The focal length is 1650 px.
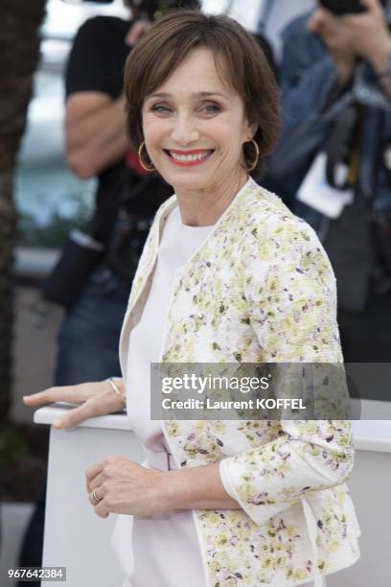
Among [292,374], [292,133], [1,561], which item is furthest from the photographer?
[1,561]

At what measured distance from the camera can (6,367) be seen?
7.60 meters

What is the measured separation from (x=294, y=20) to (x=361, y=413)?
2.42m

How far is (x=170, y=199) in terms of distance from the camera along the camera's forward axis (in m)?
3.25

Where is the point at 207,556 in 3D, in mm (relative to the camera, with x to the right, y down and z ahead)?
(19, 416, 2600)

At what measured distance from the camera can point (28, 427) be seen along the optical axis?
27.4 feet

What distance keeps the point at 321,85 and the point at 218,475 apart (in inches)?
108

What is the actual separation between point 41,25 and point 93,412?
14.1 ft

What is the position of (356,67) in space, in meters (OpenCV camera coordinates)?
(0.50, -0.70, 5.09)

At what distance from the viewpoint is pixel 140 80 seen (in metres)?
2.87

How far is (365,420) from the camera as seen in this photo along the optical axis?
3378 mm

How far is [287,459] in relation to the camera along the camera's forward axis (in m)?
2.48

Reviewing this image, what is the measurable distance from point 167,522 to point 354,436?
0.52m

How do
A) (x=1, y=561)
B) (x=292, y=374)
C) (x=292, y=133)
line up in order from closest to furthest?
1. (x=292, y=374)
2. (x=292, y=133)
3. (x=1, y=561)

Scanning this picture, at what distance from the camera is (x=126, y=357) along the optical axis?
316 cm

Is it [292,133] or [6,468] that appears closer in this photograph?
[292,133]

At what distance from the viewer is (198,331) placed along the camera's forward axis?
2.66 m

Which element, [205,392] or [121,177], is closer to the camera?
[205,392]

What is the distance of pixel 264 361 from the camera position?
263 centimetres

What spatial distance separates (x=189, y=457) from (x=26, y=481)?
16.7 feet

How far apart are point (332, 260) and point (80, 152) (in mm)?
1024

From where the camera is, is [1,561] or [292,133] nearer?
[292,133]

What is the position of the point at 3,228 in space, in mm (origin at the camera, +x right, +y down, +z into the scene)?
(-871, -293, 7457)
